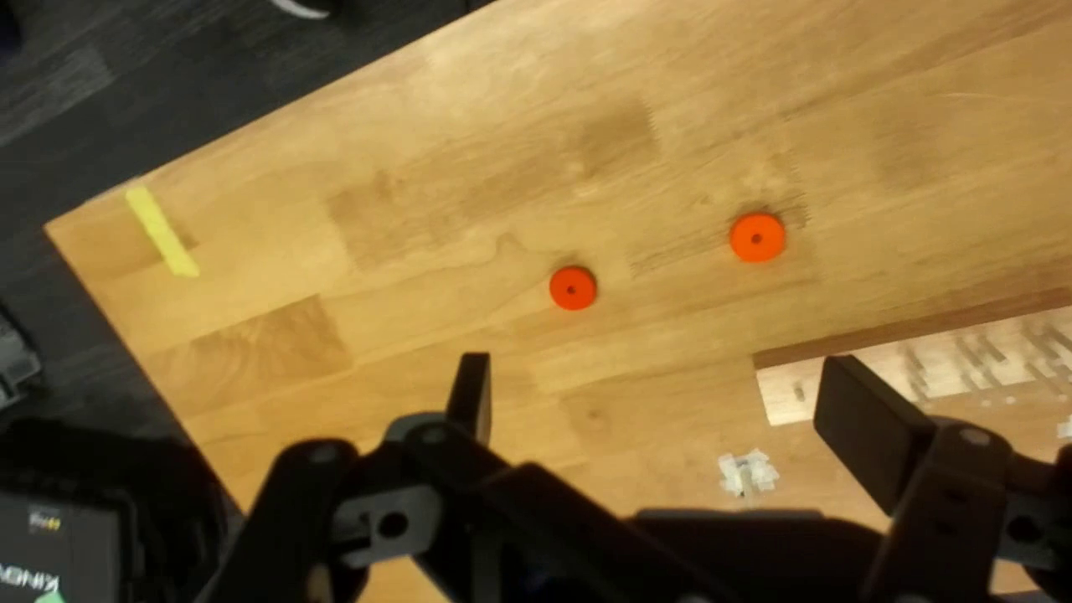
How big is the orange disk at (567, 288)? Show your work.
Real size ~ 3.6 cm
Opposite edges: (549, 288), (595, 288)
Apparent size = 595 - 549 = 46 px
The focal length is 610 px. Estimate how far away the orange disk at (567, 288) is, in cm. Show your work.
Depth = focal length * real size / apparent size = 610 * 3.6 / 46 = 47.7 cm
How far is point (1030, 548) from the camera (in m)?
0.114
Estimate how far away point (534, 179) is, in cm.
46.4
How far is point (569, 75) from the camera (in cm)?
43.0
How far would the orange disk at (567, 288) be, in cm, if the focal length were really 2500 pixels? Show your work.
Depth = focal length * real size / apparent size = 2500 * 3.6 / 46 = 195.7 cm
